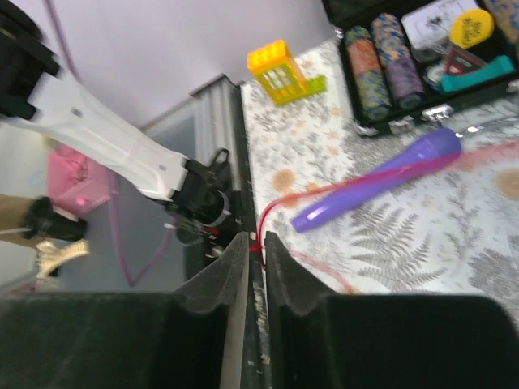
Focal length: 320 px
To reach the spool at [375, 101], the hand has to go right.
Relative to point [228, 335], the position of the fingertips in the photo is higher.
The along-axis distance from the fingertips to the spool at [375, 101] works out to 30.4 cm.
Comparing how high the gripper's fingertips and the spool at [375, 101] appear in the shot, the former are lower.
